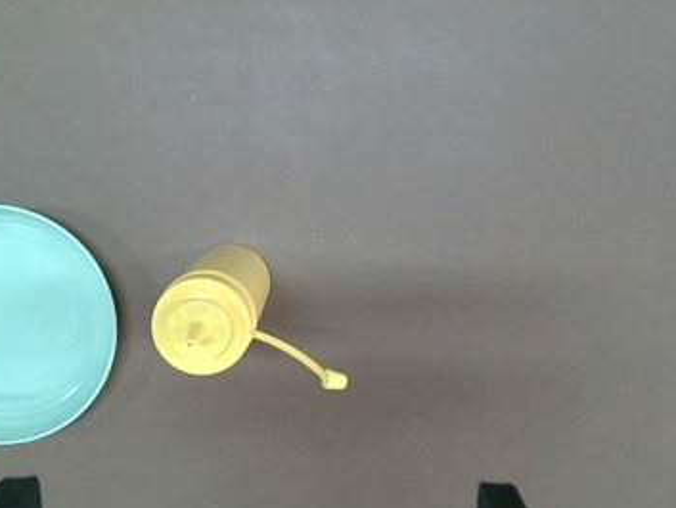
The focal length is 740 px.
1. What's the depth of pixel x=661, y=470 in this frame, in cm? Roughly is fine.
I'd estimate 65 cm.
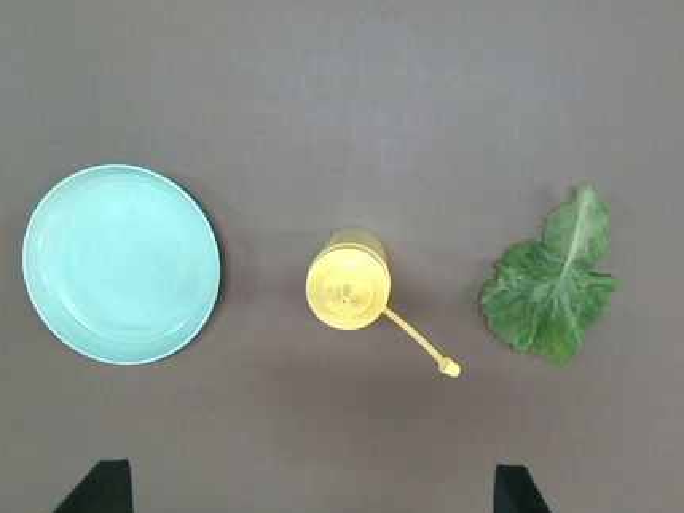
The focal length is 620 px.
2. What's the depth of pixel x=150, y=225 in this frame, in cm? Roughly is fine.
I'd estimate 62 cm.
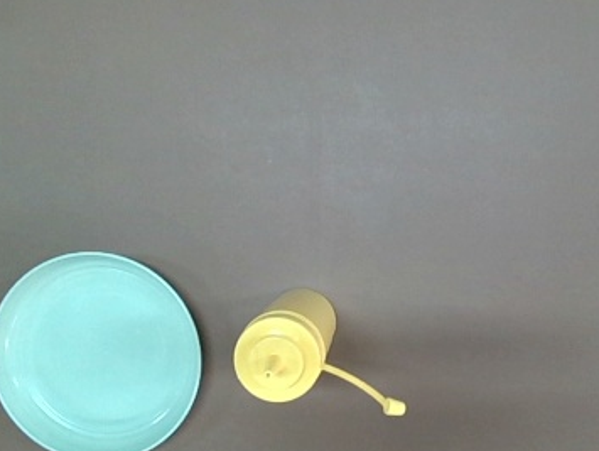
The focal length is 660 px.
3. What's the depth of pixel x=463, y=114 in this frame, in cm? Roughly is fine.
I'd estimate 60 cm.
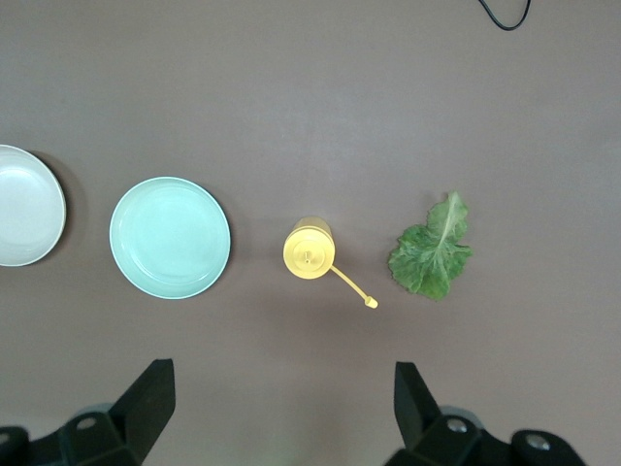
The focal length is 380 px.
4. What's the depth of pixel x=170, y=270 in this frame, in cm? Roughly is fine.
I'd estimate 63 cm.
